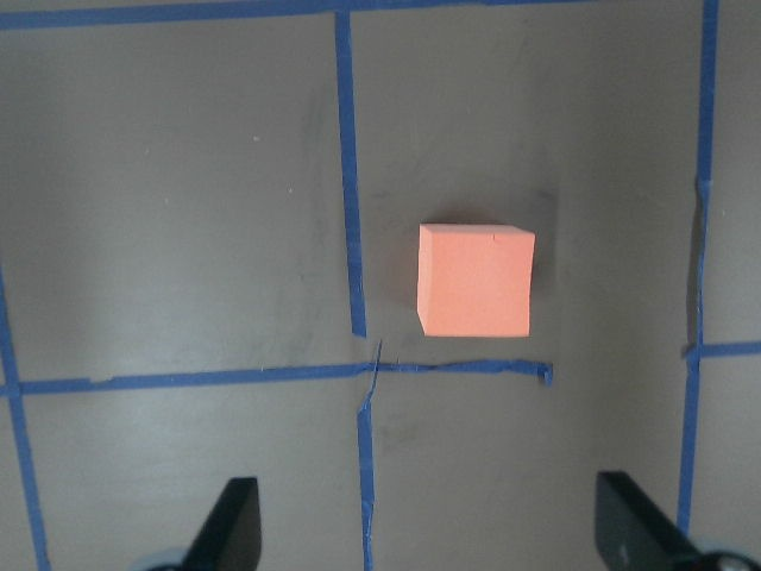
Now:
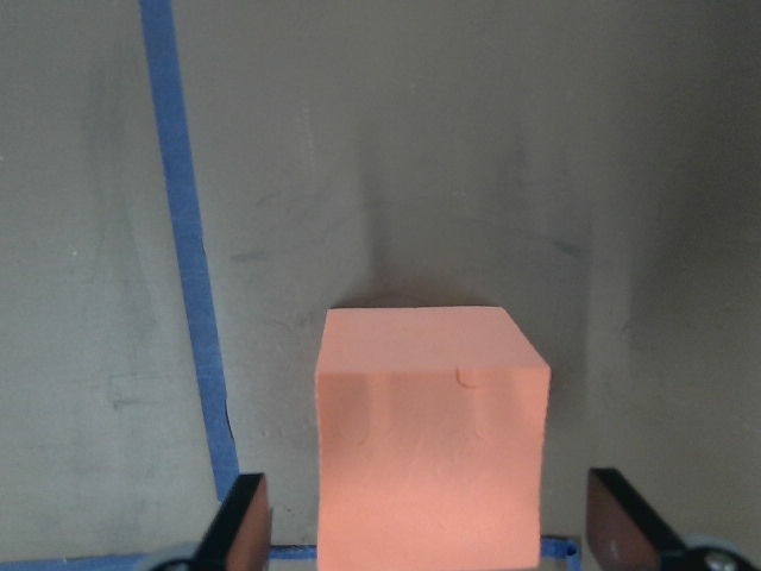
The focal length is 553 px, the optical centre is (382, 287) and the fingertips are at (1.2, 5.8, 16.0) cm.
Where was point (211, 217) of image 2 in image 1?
[362, 173]
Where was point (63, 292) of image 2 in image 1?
[282, 211]
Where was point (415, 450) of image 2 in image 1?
[470, 275]
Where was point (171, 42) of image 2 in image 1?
[350, 83]
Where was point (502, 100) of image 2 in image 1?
[513, 117]
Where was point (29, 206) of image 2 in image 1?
[270, 165]
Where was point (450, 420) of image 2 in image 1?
[485, 260]
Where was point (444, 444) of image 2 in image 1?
[483, 273]
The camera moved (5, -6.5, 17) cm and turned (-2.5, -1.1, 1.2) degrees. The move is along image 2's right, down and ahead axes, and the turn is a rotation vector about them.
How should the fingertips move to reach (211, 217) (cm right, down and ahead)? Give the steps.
In image 1: (362, 173)
Lens distortion: small
With the camera's turn undone = (362, 173) rotated by (2.5, 1.1, -1.2) degrees = (370, 148)
Disparity in x = 370 - 211 = 159 px
Pixels from centre = 370 - 382 = -12 px
Depth = (focal length × move right - pixels from centre × move ahead) / disparity = (553 × 5 - (-12) × 17) / 159 = (2765 - (-204)) / 159 = 2969 / 159 = 18.7 cm
Right of the camera = (x - centre x) × depth / focal length = (211 - 382) × 18.7 / 553 = -5.8 cm
Down from the camera = (y - centre y) × depth / focal length = (217 - 287) × 18.7 / 553 = -2.4 cm
From the fingertips = (right, down, depth) - fingertips = (-5.8, -2.4, 18.7) - (1.2, 5.8, 16.0) = (-7.0, -8.2, 2.7) cm
Is that point where the fingertips would close? no
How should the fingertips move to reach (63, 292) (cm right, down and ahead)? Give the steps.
In image 1: (282, 211)
Lens distortion: small
With the camera's turn undone = (282, 211) rotated by (2.5, 1.1, -1.2) degrees = (290, 189)
Disparity in x = 290 - 63 = 227 px
Pixels from centre = 290 - 382 = -92 px
Depth = (focal length × move right - pixels from centre × move ahead) / disparity = (553 × 5 - (-92) × 17) / 227 = (2765 - (-1564)) / 227 = 4329 / 227 = 19.1 cm
Right of the camera = (x - centre x) × depth / focal length = (63 - 382) × 19.1 / 553 = -11.0 cm
Down from the camera = (y - centre y) × depth / focal length = (292 - 287) × 19.1 / 553 = 0.2 cm
From the fingertips = (right, down, depth) - fingertips = (-11.0, 0.2, 19.1) - (1.2, 5.8, 16.0) = (-12.2, -5.6, 3.1) cm
Is that point where the fingertips would close? no
